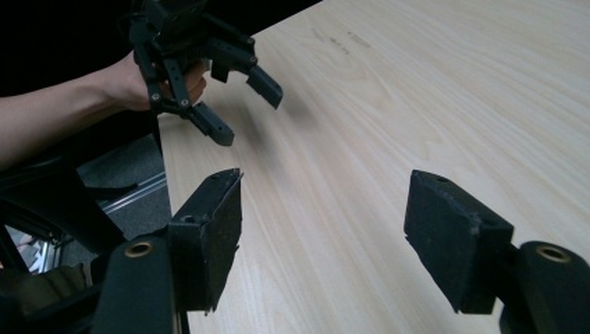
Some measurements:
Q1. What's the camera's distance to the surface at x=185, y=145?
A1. The z-distance from the camera to the surface at x=185, y=145 is 365 millimetres.

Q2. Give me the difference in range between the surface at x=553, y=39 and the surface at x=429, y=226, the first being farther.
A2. The depth offset of the surface at x=553, y=39 relative to the surface at x=429, y=226 is 215 millimetres.

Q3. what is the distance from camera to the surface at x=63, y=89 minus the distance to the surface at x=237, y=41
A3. Measured from the camera, the surface at x=63, y=89 sits behind the surface at x=237, y=41 by 51 millimetres.

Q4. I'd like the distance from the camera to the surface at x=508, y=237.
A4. Along the camera's viewing axis, the surface at x=508, y=237 is 67 millimetres out.

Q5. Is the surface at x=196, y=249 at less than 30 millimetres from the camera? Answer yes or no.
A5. No.

